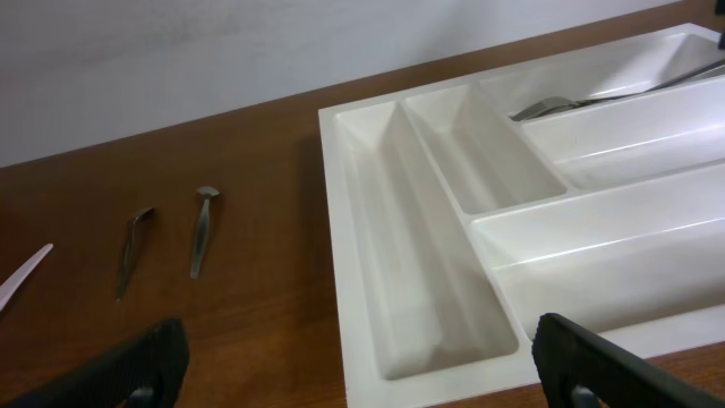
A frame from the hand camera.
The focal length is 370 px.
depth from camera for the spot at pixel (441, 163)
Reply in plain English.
The depth of the spot at pixel (441, 163) is 38.3 cm.

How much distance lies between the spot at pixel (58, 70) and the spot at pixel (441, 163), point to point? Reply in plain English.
In the real scene, the spot at pixel (58, 70) and the spot at pixel (441, 163) are separated by 54.9 cm, point to point.

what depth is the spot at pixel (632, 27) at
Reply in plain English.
Seen from the camera, the spot at pixel (632, 27) lies at a depth of 54.2 cm.

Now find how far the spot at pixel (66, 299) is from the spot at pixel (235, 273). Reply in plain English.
Going straight from the spot at pixel (235, 273) to the spot at pixel (66, 299) covers 16.5 cm.

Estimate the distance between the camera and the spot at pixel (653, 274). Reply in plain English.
The spot at pixel (653, 274) appears at a camera distance of 24.8 cm.

